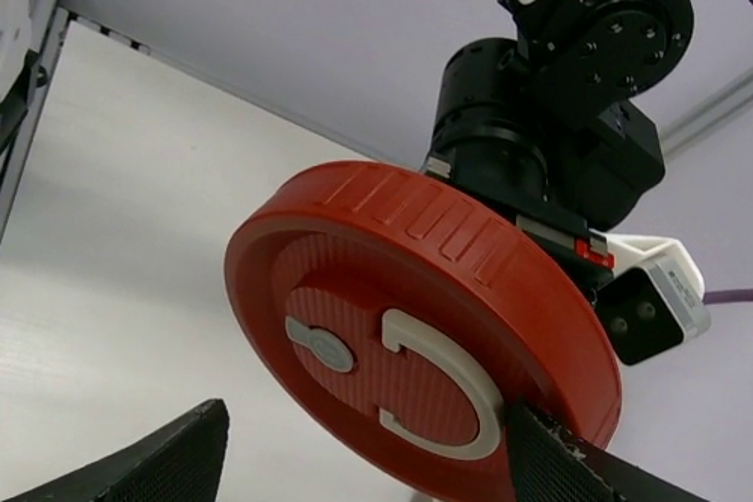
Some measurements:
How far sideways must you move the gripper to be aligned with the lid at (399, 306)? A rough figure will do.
Right: 1 cm
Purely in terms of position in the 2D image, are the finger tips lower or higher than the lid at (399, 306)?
Lower
